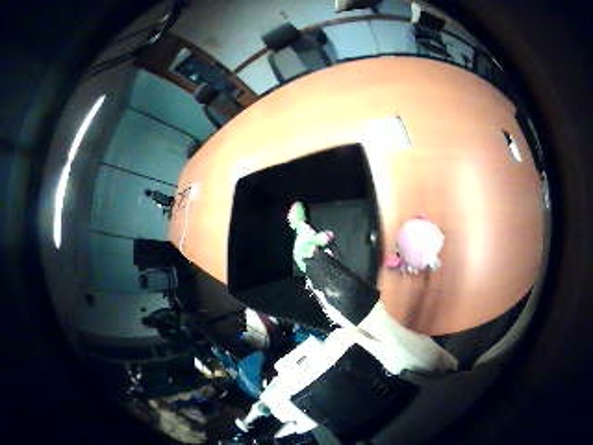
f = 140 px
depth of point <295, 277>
476 millimetres
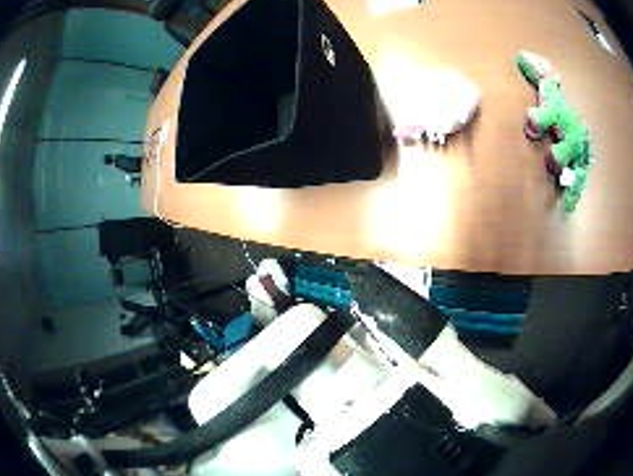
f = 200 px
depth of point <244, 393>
162 millimetres
